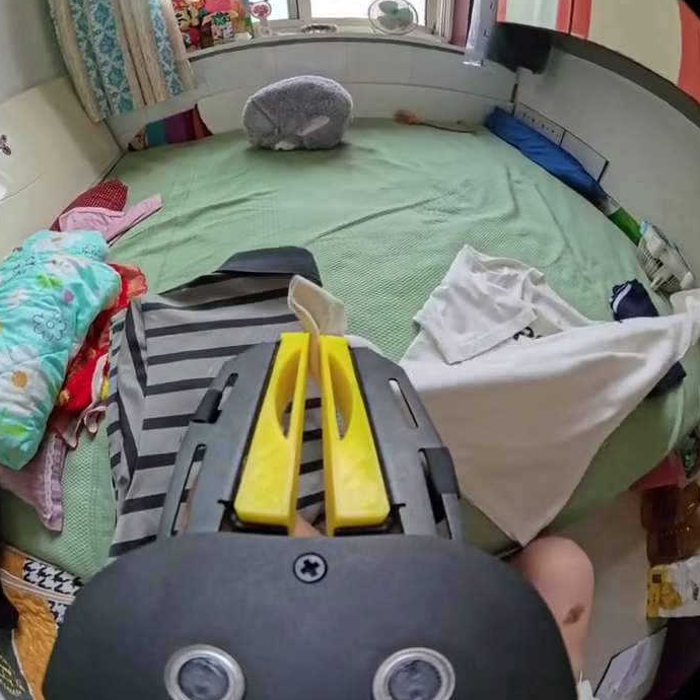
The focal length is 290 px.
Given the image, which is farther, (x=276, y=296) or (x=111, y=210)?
(x=111, y=210)

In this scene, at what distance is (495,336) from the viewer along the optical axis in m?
0.443

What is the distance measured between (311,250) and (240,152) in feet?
2.107

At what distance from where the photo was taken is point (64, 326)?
0.289 metres

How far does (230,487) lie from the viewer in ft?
0.206

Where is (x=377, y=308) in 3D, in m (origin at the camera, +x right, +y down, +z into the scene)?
(0.045, -0.066, 0.458)

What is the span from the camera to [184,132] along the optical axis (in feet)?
2.811

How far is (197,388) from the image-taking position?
0.743 feet

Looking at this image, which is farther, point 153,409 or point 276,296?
point 276,296

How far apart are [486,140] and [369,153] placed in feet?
2.068

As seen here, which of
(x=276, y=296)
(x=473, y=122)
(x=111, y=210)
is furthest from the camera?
(x=473, y=122)

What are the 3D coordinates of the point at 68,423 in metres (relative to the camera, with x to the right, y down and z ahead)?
(-0.441, 0.118, 0.298)

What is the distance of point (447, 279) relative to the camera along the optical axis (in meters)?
0.501

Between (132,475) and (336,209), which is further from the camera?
(336,209)

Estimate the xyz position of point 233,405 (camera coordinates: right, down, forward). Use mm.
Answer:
(-36, 17, 83)

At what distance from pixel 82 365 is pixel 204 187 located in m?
0.600

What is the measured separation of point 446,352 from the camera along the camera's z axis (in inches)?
16.80

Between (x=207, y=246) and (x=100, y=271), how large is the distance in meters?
0.230

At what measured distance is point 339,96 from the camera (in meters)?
0.669

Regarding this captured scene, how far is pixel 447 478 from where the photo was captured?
7.3 centimetres

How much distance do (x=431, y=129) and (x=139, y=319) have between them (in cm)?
133.6

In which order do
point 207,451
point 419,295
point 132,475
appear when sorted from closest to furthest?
1. point 207,451
2. point 132,475
3. point 419,295
